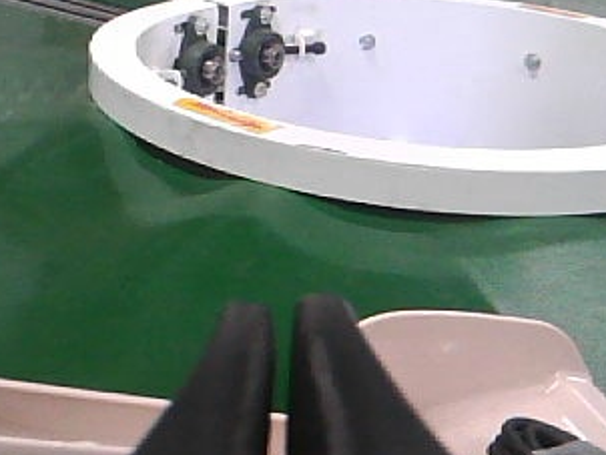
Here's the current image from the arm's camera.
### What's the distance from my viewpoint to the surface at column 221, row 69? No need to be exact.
99 cm

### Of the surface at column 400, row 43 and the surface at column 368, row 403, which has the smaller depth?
The surface at column 368, row 403

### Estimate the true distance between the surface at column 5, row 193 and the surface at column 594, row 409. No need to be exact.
37 cm

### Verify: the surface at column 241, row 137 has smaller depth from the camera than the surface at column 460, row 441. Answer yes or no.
No

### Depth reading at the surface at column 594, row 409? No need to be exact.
45 cm

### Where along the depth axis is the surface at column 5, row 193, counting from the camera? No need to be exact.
61 cm

